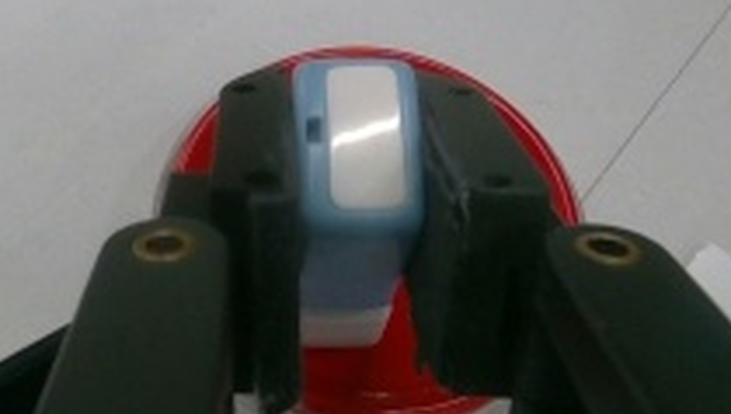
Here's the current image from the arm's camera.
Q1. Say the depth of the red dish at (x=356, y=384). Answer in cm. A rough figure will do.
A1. Approx. 12 cm

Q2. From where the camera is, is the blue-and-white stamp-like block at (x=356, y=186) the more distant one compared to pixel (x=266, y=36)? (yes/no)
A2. No

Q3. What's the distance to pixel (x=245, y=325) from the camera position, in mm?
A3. Approx. 86 mm

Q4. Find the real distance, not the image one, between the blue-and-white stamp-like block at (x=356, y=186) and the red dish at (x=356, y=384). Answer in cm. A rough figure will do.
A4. Approx. 4 cm

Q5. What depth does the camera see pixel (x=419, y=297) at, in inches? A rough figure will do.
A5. Approx. 4 in

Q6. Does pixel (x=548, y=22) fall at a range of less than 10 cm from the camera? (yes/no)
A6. No

